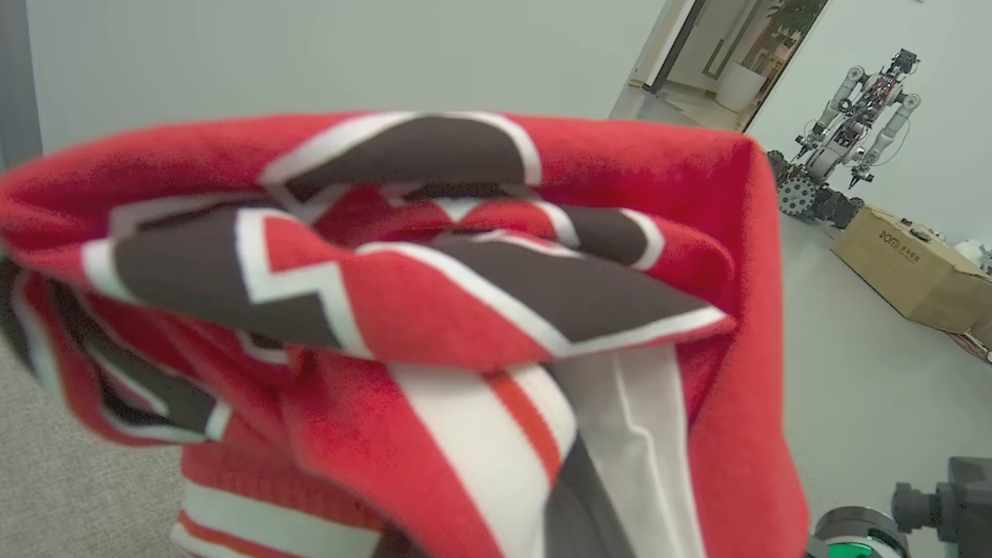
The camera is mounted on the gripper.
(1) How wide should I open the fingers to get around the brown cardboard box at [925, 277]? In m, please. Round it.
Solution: 0.3
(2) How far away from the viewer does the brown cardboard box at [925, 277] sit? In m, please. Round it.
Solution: 1.9
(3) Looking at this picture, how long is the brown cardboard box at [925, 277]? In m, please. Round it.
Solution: 0.6
